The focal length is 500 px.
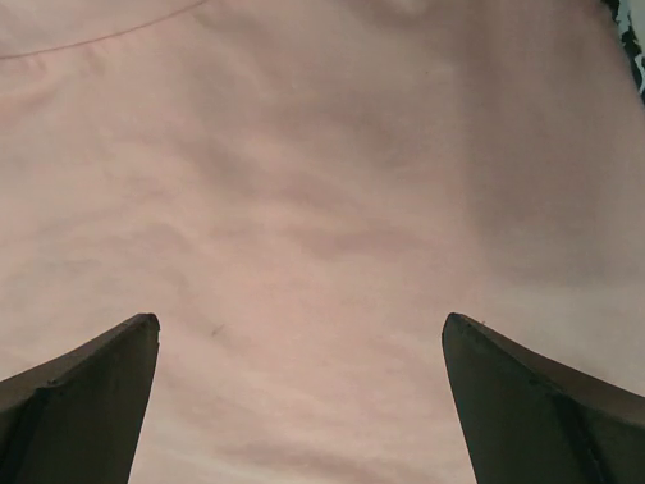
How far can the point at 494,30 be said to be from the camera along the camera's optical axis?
0.174 m

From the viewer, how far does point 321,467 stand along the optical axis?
272 millimetres

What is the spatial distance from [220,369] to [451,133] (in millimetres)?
165

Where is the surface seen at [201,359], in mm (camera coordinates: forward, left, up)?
(263, 65, -63)

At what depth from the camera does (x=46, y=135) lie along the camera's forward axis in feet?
0.761

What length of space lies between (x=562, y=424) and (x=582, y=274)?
0.133 m

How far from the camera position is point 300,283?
231 mm

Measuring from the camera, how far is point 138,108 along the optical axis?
0.216 meters

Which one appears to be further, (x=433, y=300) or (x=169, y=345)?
(x=169, y=345)

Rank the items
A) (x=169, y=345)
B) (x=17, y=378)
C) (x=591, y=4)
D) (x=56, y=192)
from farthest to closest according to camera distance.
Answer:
1. (x=169, y=345)
2. (x=56, y=192)
3. (x=591, y=4)
4. (x=17, y=378)

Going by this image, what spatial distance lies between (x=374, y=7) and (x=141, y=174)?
12.4 cm

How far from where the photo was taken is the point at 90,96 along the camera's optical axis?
0.720 feet

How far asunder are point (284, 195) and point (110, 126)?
0.085m

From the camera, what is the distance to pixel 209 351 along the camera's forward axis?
0.259m

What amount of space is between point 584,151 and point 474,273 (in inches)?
2.40

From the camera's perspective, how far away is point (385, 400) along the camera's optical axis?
24.5 cm

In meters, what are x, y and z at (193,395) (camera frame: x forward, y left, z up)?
(0.275, 0.072, -0.086)

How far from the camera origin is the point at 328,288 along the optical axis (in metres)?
0.229

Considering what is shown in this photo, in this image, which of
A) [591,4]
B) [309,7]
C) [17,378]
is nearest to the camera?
[17,378]

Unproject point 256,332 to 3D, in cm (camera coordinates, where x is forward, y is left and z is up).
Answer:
(24.8, 3.3, -4.5)

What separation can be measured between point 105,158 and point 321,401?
0.159 meters

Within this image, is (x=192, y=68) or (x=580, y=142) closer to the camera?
(x=580, y=142)
